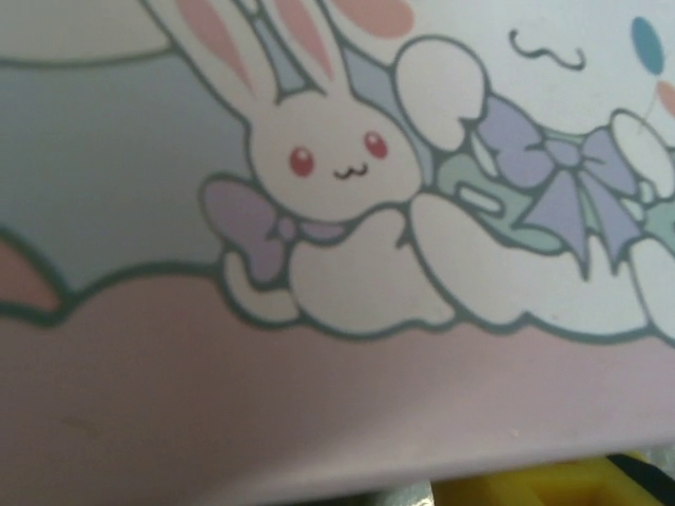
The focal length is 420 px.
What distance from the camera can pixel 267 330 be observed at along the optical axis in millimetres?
53

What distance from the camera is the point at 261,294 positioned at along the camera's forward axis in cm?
5.3

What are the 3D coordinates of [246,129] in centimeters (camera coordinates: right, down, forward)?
(-1.1, -1.7, 5.5)

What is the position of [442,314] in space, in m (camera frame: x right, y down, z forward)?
(0.017, 0.009, 0.064)

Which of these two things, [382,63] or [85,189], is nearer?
[85,189]

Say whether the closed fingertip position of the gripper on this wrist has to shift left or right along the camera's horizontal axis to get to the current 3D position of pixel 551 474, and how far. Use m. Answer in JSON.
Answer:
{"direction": "right", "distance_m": 0.030}

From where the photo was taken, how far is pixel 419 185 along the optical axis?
0.07m

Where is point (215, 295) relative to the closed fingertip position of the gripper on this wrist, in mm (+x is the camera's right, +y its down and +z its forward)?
(-15, -30, -43)

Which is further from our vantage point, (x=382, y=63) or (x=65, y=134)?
(x=382, y=63)

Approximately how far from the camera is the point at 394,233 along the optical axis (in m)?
0.06

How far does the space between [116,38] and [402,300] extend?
0.166 feet

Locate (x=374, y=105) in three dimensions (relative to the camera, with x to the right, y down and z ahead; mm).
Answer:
(7, -23, 65)

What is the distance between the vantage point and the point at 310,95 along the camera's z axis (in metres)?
0.06

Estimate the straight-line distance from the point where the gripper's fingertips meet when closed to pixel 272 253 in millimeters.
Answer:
53

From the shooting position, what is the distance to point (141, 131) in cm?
5.0

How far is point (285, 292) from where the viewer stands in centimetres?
5.4

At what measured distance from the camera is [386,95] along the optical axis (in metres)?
0.07

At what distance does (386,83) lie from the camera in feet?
0.22

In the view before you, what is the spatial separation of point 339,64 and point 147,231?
38 millimetres

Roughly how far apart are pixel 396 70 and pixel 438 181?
2.0 centimetres
